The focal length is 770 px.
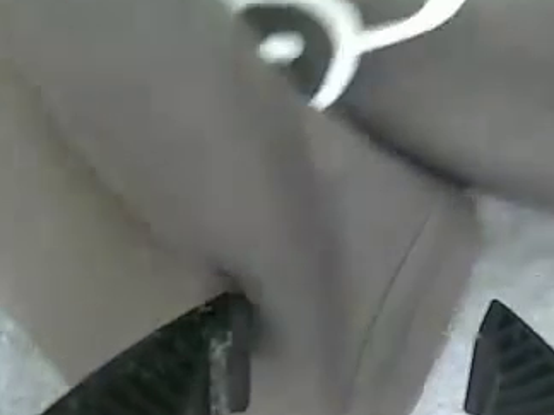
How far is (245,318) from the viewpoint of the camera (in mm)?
135

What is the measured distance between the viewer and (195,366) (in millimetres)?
116

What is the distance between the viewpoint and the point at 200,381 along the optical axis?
0.381 feet

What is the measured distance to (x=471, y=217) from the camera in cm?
15.5

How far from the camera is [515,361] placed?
0.114 meters

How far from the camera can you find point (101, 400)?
0.104 metres

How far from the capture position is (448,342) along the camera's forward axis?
0.174 metres

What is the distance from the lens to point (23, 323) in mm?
183

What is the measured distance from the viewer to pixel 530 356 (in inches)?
4.55
